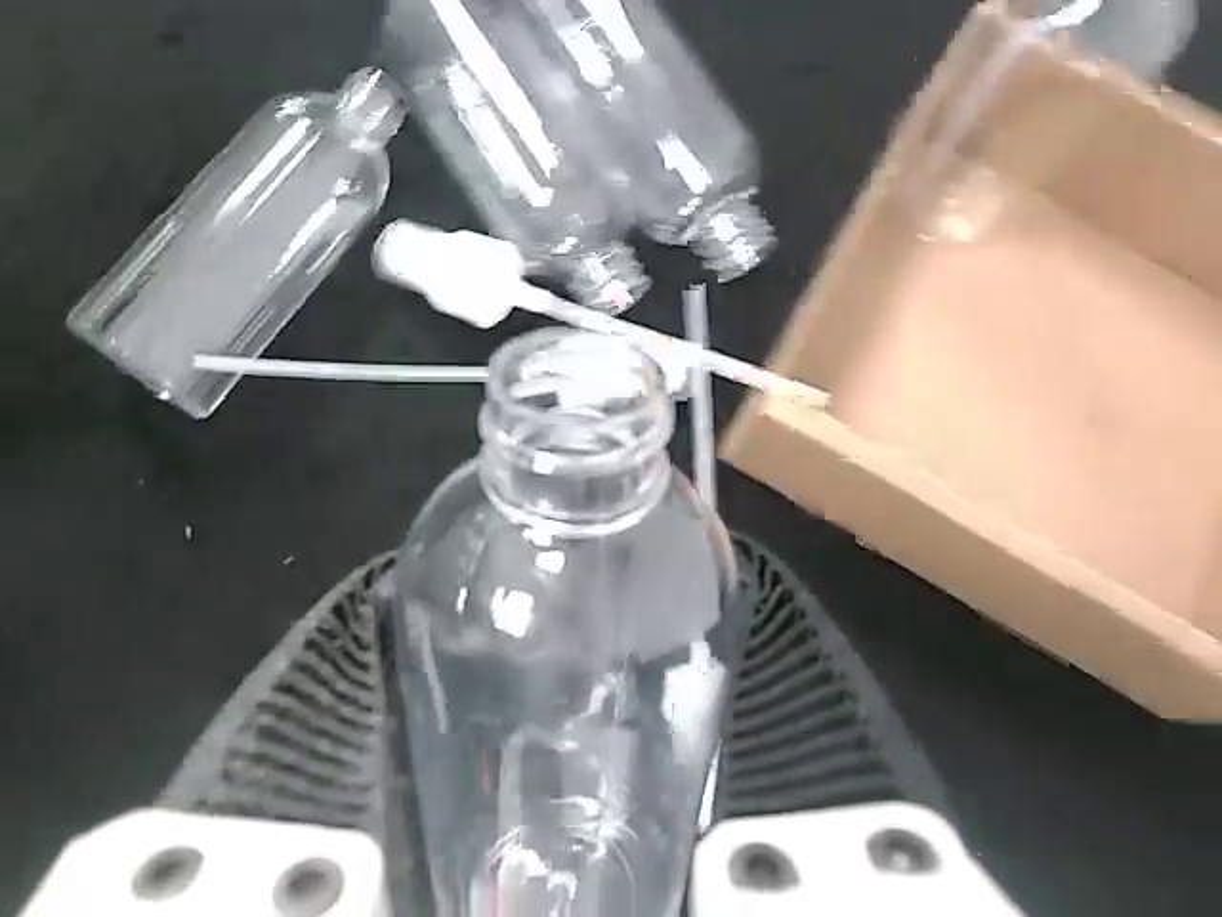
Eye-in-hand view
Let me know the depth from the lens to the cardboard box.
Maybe 285 millimeters.
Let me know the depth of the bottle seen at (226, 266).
Maybe 240 millimeters.
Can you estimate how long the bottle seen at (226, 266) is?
Around 115 millimeters long.
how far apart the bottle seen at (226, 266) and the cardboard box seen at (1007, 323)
About 241 millimeters apart.
